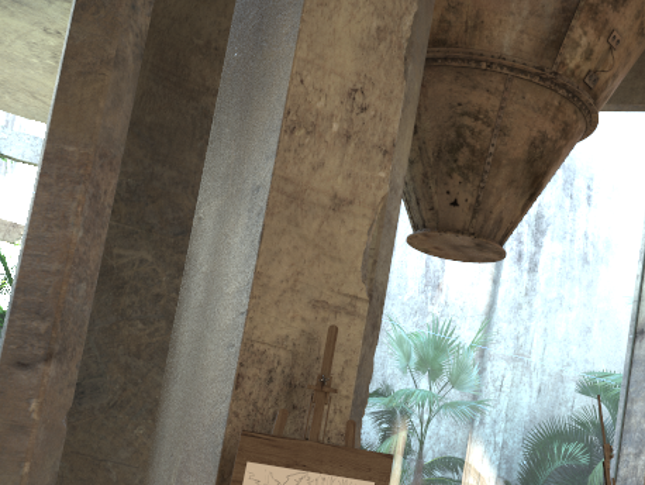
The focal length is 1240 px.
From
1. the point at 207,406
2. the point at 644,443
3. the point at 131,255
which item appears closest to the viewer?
the point at 207,406

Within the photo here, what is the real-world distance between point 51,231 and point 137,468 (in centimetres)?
296

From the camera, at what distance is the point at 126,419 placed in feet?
31.2

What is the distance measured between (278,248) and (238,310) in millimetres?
354

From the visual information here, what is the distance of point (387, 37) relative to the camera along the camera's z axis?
6.51 meters

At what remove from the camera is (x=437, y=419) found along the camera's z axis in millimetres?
54672

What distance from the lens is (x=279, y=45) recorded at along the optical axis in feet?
21.3

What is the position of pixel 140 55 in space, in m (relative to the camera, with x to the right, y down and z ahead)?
(-1.06, -1.08, 7.64)

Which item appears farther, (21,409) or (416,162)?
(416,162)

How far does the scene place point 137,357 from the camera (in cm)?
951

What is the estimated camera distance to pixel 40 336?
22.9 ft

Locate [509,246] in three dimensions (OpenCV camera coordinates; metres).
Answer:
(8.52, 0.14, 56.42)

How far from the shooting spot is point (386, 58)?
6491 mm

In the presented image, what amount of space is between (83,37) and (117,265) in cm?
234

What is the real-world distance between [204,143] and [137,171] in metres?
0.59

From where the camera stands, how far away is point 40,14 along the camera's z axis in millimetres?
46968

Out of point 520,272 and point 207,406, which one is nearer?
point 207,406

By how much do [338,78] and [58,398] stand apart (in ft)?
7.84

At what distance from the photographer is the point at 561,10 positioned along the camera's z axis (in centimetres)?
945

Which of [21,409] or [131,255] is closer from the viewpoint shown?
[21,409]

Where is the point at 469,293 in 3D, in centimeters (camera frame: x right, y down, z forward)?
(658, 229, 5531)

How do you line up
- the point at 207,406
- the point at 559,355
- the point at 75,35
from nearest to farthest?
1. the point at 207,406
2. the point at 75,35
3. the point at 559,355

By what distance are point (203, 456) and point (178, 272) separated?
3703mm
